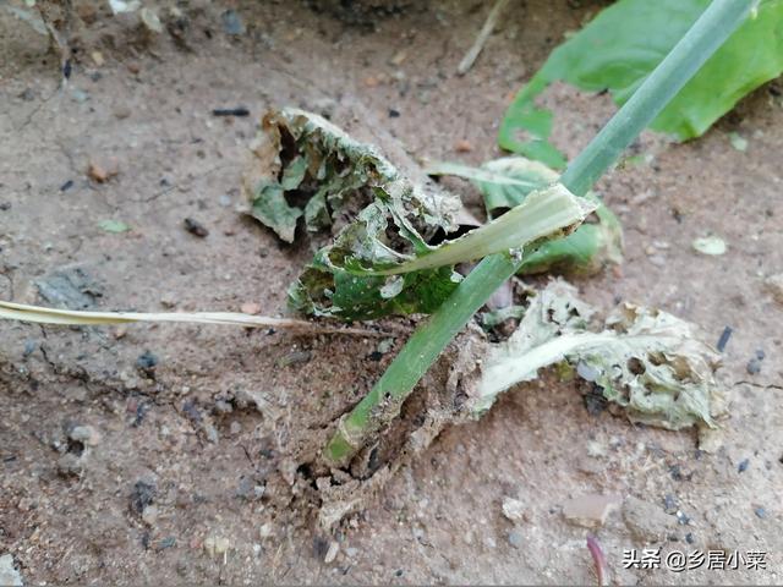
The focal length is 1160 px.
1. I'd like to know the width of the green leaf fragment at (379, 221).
About 3.7 cm.
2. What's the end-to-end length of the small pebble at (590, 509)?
About 1.4 cm.
